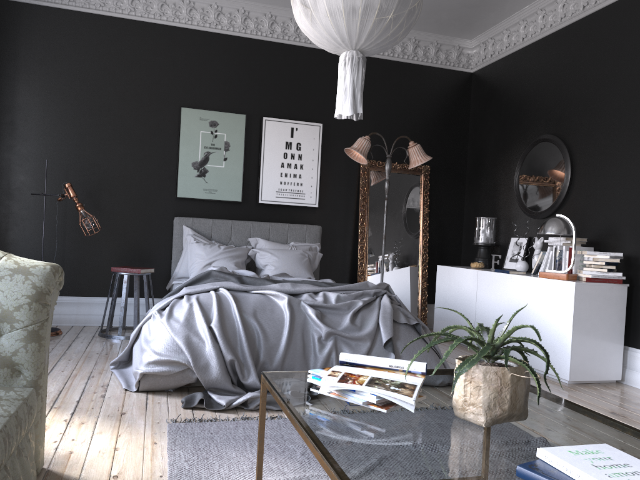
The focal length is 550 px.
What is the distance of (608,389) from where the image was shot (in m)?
4.65

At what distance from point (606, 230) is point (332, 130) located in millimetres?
3419

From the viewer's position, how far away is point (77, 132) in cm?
623

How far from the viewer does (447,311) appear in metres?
6.67

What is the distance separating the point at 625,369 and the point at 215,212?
4606 mm

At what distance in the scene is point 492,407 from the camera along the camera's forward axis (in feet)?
5.65

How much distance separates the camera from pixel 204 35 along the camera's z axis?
6.58 m

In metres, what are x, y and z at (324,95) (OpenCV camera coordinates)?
(0.06, -1.97, 7.02)

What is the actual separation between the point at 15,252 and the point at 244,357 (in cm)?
366

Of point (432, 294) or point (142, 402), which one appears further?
point (432, 294)

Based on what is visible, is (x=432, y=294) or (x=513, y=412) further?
(x=432, y=294)

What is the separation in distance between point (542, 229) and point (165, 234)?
162 inches

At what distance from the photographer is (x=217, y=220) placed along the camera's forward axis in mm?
6556

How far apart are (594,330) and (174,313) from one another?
3.48 metres

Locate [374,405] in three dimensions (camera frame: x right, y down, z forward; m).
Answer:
(0.18, 0.50, 1.78)

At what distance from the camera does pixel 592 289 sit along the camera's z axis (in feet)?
15.5

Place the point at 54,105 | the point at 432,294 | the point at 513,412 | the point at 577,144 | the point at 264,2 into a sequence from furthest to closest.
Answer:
the point at 432,294 → the point at 264,2 → the point at 54,105 → the point at 577,144 → the point at 513,412

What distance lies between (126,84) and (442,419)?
228 inches

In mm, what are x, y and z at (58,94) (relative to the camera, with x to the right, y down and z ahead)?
(-2906, -1738, 6157)

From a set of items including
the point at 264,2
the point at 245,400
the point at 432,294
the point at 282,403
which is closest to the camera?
the point at 282,403

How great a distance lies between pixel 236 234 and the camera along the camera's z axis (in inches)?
260

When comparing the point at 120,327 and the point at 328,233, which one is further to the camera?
the point at 328,233

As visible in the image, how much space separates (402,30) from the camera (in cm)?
318
